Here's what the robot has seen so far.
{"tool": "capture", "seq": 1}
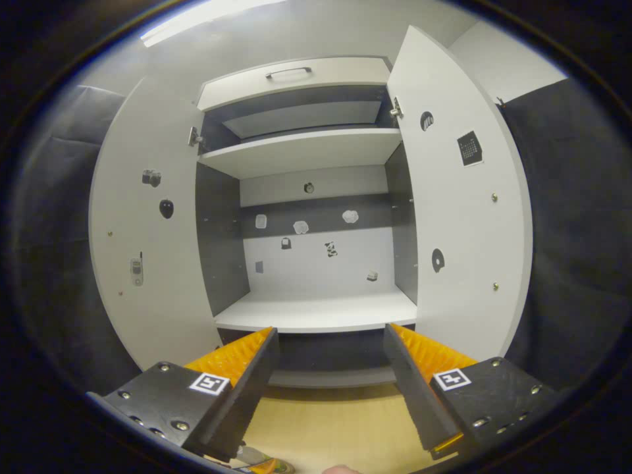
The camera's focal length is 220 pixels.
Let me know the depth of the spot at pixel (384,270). About 64.2 centimeters.
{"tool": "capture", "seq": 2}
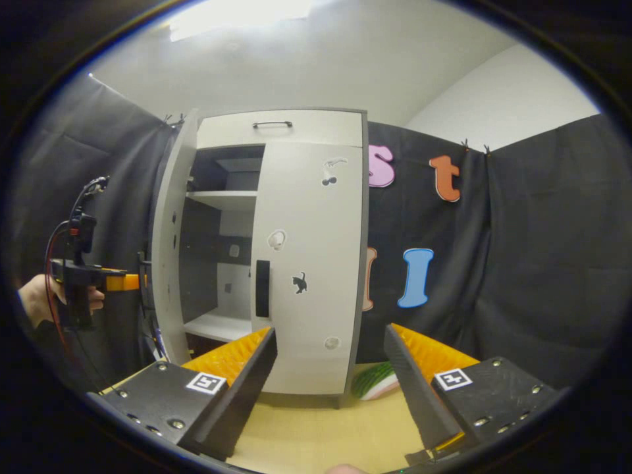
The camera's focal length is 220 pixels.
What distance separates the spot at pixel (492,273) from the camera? Approximately 80.1 centimeters.
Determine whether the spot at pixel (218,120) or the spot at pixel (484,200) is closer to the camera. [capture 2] That's the spot at pixel (218,120).
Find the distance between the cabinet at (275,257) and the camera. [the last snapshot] I'd say 49.1 centimeters.
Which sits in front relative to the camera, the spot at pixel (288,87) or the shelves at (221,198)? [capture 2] That would be the shelves at (221,198).
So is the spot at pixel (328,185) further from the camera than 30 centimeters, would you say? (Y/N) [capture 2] Y
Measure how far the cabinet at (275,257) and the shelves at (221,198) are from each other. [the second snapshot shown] I get 25.5 centimeters.
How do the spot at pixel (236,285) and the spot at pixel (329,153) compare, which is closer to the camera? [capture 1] The spot at pixel (329,153) is in front.
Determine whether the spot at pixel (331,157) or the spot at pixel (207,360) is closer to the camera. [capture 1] The spot at pixel (207,360), I think.
